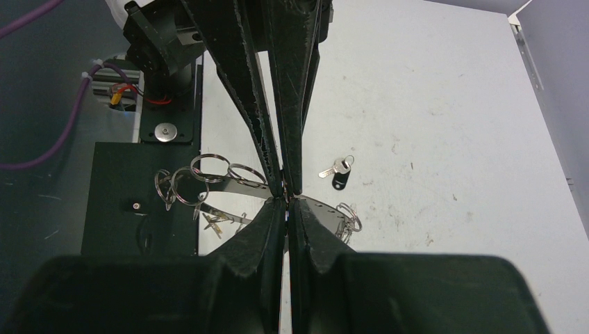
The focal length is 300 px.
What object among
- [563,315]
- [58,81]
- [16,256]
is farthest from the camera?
[563,315]

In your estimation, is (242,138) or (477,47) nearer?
(242,138)

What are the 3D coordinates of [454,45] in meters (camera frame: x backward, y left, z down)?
(-0.648, -0.351, -0.262)

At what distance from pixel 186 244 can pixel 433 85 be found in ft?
1.747

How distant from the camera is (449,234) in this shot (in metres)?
0.492

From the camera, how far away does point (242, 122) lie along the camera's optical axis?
46.1cm

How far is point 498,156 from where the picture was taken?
1.891 ft

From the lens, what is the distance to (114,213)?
0.373 meters

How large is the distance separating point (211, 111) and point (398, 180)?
319mm

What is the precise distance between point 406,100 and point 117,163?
489 millimetres

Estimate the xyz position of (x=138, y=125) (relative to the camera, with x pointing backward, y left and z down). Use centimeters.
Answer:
(-41.8, 21.4, -5.7)

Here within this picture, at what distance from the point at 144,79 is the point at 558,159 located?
0.797 metres

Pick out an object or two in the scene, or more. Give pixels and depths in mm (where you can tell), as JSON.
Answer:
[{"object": "table", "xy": [430, 104], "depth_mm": 574}, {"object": "keyring", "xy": [246, 171]}]

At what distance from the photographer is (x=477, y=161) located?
0.559 metres

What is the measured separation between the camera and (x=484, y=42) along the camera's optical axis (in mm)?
678

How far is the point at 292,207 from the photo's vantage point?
132 mm

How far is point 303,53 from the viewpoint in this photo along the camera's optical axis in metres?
0.107

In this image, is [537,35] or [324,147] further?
[537,35]
